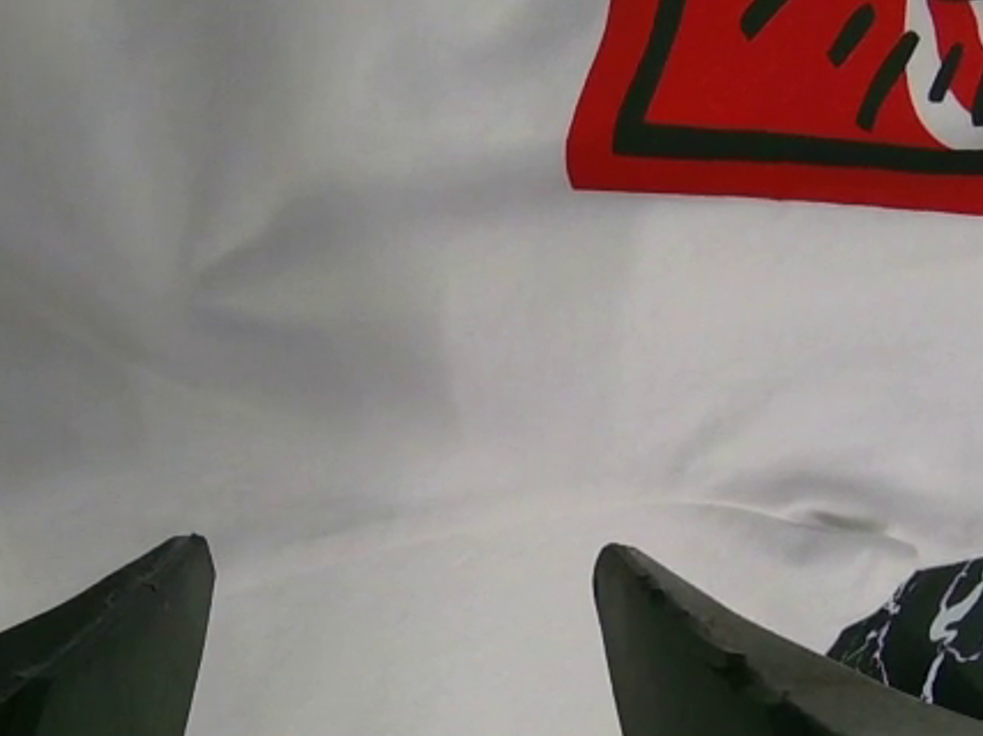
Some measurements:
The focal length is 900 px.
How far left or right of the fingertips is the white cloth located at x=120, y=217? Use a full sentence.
The left/right displacement of the white cloth located at x=120, y=217 relative to the tool tip is 4.7 cm left.
